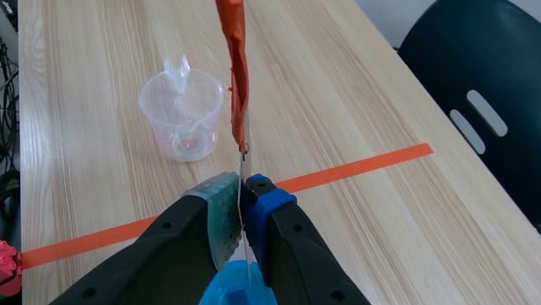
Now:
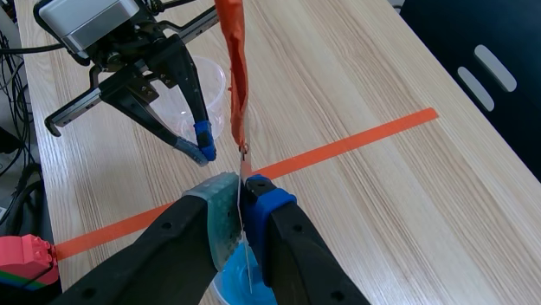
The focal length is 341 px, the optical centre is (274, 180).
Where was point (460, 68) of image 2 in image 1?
[452, 111]
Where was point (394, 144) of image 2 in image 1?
[388, 175]
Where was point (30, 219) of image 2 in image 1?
[1, 226]
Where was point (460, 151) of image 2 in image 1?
[453, 187]
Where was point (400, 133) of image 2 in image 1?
[394, 165]
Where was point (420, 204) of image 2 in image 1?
[412, 238]
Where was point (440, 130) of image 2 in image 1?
[434, 166]
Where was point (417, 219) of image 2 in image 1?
[409, 253]
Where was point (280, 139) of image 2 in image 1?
[274, 162]
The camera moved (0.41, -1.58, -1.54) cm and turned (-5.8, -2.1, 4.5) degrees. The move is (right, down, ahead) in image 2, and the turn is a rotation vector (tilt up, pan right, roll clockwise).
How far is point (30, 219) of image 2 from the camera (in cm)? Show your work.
Same point in image 1: (1, 226)
Lens distortion: small
With the camera's turn undone = (1, 226) rotated by (5.8, 2.1, -4.5) degrees = (27, 210)
Disparity in y = 210 - 219 = -9 px, too small to triangulate
Depth ~ 62.4 cm
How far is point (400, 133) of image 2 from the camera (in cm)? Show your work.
Same point in image 1: (394, 165)
Lens distortion: small
With the camera's turn undone = (394, 165) rotated by (5.8, 2.1, -4.5) degrees = (407, 120)
Disparity in y = 120 - 133 = -13 px
Pixels from centre = 120 - 180 = -60 px
Depth = (focal length * move down - pixels from centre * move ahead) / disparity = (341 * (-1.58) - (-60) * (-1.54)) / (-13) = (-538.78 - 92.4) / (-13) = -631.18 / (-13) = 48.6 cm
